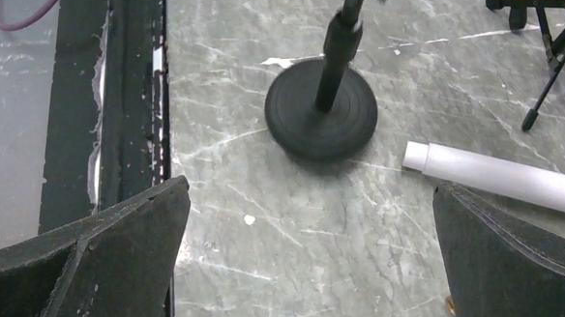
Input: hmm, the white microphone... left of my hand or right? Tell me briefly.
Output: Right for the white microphone.
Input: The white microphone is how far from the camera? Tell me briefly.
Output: It's 381 mm away.
